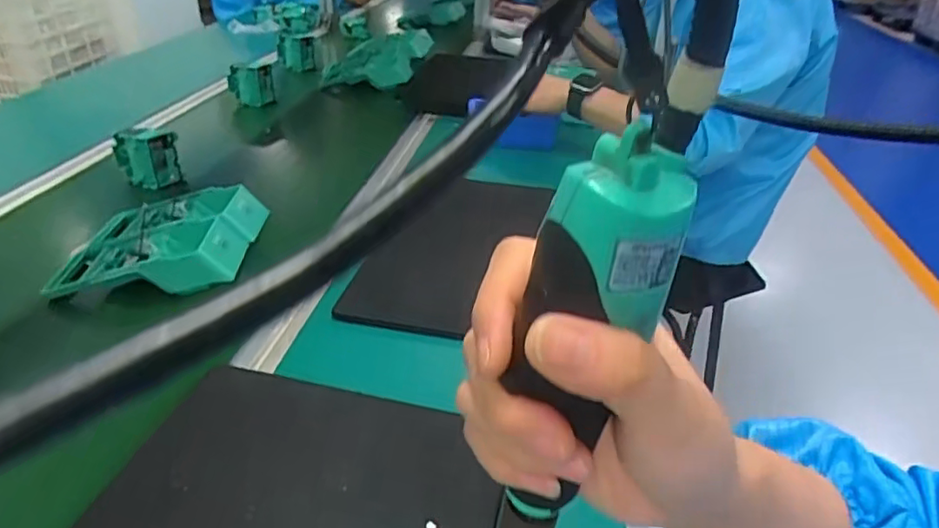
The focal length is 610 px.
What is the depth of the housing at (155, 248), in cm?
66.3
